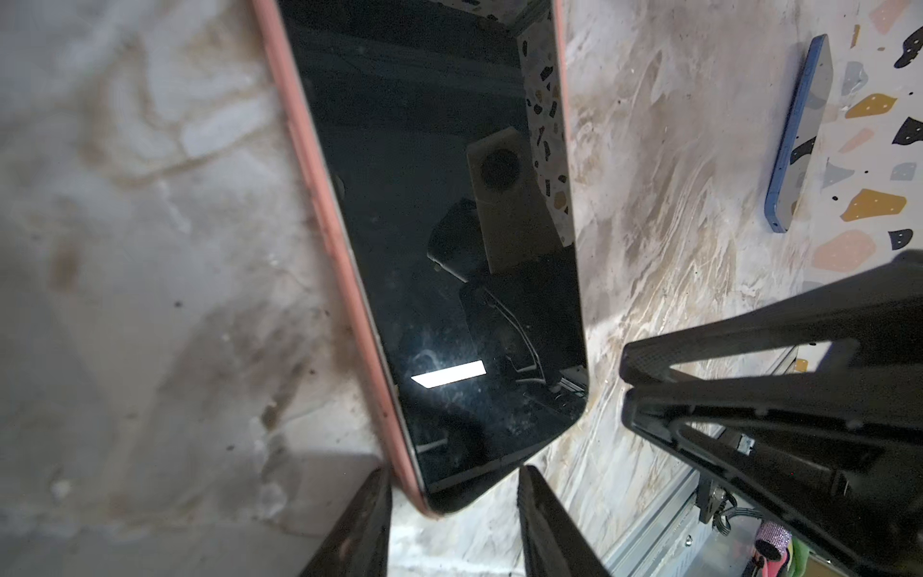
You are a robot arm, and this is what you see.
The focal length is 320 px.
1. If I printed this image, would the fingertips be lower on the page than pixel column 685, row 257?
yes
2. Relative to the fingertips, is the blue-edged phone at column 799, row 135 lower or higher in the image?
higher
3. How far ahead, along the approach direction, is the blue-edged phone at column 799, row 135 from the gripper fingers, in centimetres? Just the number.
24.9
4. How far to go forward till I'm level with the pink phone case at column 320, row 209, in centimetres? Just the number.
1.1
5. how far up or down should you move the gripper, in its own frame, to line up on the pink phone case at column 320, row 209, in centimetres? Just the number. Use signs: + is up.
7.3
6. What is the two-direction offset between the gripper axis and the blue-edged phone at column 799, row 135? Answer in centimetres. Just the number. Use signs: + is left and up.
-30.4, 8.3
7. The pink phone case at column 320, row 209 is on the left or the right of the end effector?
left
